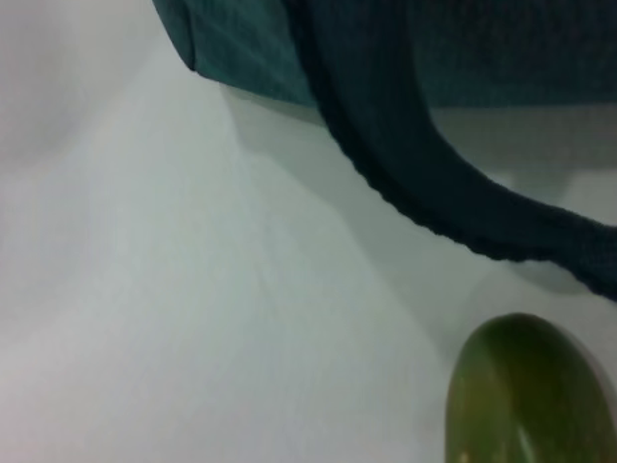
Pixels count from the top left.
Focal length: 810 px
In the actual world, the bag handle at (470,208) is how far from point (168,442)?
About 12.8 centimeters

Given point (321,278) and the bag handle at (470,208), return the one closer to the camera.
The bag handle at (470,208)

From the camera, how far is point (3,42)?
About 29.6 centimeters

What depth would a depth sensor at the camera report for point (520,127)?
About 24.6 centimeters

